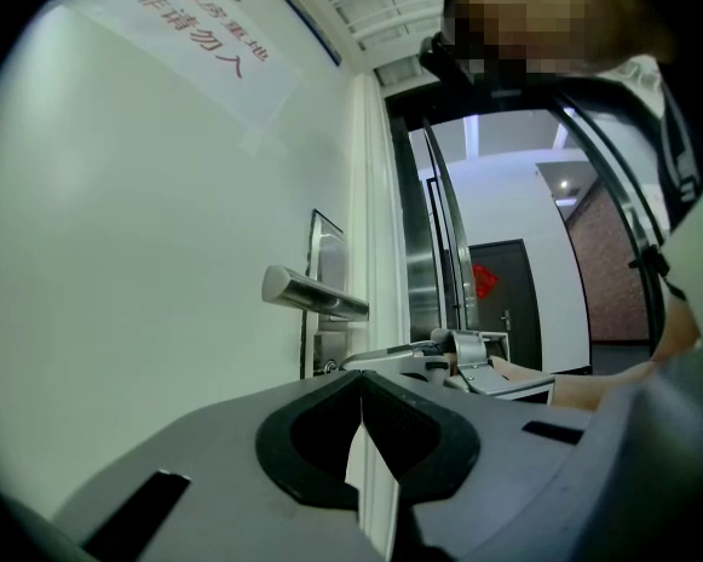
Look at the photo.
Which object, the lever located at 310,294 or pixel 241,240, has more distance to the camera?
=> Pixel 241,240.
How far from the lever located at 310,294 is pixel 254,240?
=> 9 cm.
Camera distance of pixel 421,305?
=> 62 cm.
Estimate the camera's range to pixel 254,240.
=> 15 cm.
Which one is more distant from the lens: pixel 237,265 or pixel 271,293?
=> Pixel 237,265.
